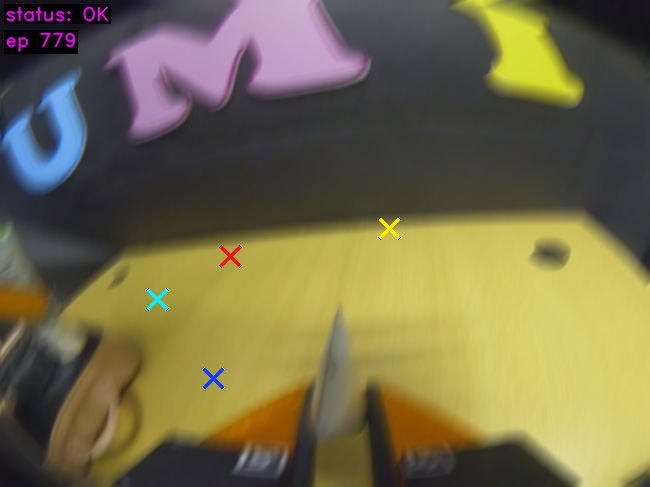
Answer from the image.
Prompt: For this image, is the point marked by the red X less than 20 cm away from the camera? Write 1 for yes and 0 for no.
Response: 0

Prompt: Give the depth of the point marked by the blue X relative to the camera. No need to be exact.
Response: 25 cm

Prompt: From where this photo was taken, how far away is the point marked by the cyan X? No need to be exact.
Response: 42 cm

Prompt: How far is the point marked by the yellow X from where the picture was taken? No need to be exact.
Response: 48 cm

